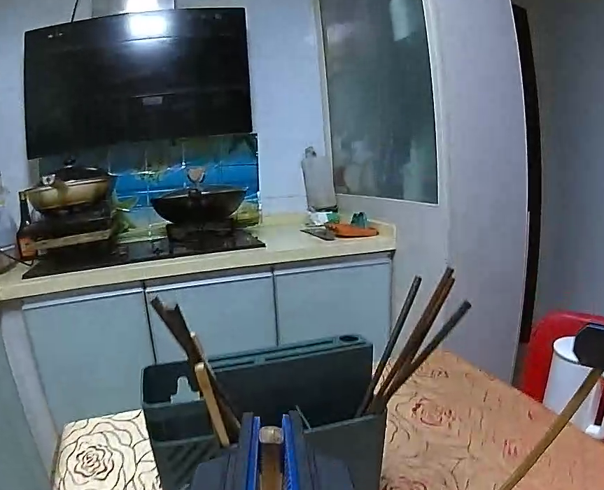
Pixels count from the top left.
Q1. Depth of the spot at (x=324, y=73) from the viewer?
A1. 68.4 inches

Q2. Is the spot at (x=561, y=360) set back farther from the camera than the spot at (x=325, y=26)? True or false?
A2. False

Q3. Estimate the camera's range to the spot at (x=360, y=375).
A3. 15.3 inches

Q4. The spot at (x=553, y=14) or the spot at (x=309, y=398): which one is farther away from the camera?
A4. The spot at (x=553, y=14)

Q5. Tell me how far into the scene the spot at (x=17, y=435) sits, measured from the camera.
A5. 36.6 inches

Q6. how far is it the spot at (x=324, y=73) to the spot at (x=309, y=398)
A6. 63.9 inches

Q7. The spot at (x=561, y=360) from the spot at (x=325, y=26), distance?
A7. 59.3 inches

